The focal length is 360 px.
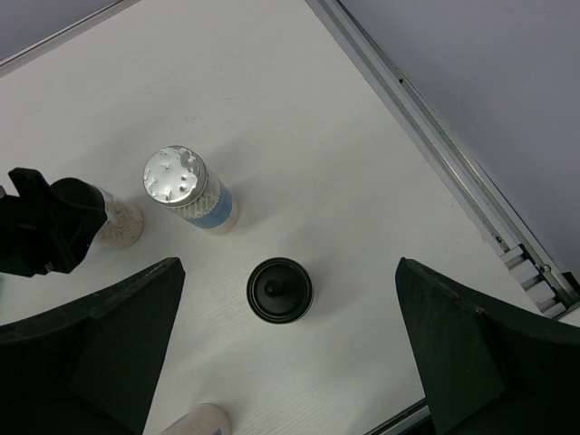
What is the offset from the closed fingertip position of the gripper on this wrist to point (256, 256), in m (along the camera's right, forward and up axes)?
(-0.037, 0.299, -0.029)

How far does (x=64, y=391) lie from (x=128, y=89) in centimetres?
54.5

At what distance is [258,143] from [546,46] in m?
0.325

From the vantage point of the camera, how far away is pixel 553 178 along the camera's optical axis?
38.9 cm

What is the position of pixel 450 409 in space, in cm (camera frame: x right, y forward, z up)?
(4.5, 9.7, -5.3)

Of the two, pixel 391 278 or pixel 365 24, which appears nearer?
pixel 391 278

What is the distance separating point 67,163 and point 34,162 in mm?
52

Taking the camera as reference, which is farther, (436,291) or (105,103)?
(105,103)

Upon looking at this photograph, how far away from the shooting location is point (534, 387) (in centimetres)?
6.3

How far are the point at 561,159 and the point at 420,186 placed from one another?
0.477 ft

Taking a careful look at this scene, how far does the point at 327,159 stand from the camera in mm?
471

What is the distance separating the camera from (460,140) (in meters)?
0.496

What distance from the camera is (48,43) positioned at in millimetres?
589

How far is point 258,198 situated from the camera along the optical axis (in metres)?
0.467

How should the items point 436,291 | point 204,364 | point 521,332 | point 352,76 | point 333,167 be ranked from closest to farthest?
point 521,332, point 436,291, point 204,364, point 333,167, point 352,76

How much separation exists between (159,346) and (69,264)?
9.82 inches

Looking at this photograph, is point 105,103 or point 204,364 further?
point 105,103

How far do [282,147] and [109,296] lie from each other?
0.402 m

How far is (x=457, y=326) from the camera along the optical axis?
92mm

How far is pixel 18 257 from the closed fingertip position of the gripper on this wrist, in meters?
0.262

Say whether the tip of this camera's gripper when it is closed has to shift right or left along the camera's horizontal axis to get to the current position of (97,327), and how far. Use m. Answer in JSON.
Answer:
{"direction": "left", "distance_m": 0.046}

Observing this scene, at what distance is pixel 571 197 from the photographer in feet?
1.249

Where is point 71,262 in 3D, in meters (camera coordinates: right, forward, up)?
(-0.197, 0.324, -0.042)

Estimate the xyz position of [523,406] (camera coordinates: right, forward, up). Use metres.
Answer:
(0.045, 0.066, -0.036)

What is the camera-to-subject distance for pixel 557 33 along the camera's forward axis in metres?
0.305

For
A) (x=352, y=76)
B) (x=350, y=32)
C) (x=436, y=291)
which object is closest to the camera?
(x=436, y=291)

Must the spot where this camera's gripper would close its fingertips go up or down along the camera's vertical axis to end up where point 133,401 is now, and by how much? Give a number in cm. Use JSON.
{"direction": "down", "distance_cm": 3.4}
